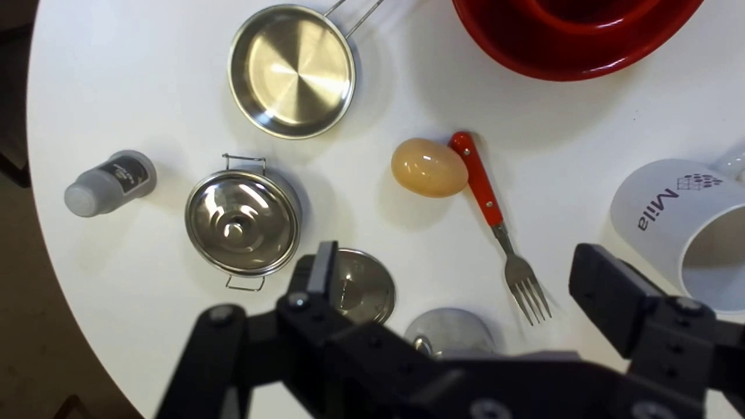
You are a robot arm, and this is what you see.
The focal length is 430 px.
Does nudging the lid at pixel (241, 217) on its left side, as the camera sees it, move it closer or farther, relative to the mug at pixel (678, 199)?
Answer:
closer
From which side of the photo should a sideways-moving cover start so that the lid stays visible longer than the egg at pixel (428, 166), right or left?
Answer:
right
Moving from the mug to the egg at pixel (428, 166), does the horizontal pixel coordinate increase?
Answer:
no
